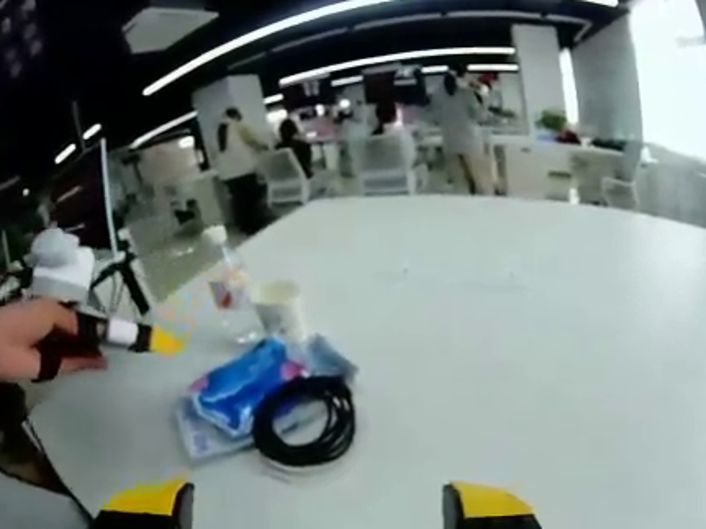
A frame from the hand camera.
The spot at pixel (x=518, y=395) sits 33 centimeters from the camera.
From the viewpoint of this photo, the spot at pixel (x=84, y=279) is 26 centimeters away.
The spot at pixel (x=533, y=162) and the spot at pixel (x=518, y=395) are 309 centimeters apart.
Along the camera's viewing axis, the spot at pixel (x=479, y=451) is 28 centimeters out.
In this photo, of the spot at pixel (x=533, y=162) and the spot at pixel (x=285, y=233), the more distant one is the spot at pixel (x=533, y=162).
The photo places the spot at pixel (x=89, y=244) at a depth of 58 centimeters.
